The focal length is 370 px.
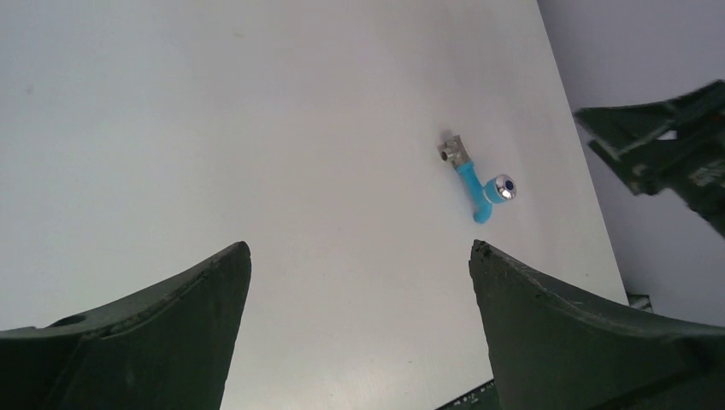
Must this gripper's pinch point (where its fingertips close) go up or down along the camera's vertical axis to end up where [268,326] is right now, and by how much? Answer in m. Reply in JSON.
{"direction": "down", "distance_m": 0.117}

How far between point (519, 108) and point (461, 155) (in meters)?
0.218

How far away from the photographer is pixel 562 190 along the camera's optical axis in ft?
2.285

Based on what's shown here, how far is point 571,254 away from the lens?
0.670 m

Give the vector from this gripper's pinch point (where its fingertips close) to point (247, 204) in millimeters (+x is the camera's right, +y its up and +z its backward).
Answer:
(-135, 20, -278)

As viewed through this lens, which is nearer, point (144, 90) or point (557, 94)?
point (144, 90)

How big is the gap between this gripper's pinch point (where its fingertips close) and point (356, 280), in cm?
32.9

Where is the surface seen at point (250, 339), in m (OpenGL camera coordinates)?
(-0.124, -0.145, -0.399)

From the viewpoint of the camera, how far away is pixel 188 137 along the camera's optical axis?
41.4cm

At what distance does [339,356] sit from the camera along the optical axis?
439 millimetres

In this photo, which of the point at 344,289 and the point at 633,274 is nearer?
the point at 344,289

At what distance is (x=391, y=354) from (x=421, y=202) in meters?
0.213

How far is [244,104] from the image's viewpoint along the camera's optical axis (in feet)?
1.483

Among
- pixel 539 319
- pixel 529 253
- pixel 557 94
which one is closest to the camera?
pixel 539 319

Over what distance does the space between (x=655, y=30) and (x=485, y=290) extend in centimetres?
80.2

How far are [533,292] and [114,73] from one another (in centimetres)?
46.5

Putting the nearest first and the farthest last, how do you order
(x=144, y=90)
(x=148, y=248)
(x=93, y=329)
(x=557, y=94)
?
1. (x=93, y=329)
2. (x=148, y=248)
3. (x=144, y=90)
4. (x=557, y=94)

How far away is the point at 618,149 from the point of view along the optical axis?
1.220ft

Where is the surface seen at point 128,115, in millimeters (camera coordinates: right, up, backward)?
(-254, 97, -391)

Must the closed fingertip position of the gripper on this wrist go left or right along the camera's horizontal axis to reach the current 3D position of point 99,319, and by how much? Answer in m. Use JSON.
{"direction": "left", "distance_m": 0.053}

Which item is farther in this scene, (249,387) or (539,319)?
(249,387)

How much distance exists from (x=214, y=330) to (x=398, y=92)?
511 millimetres

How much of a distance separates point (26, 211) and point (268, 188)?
225mm

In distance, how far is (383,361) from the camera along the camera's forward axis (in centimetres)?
46.2

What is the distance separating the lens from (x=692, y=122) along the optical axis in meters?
0.341

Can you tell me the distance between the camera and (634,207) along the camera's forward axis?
0.735 metres

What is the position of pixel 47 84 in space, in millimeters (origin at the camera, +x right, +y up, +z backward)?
(-318, 122, -365)
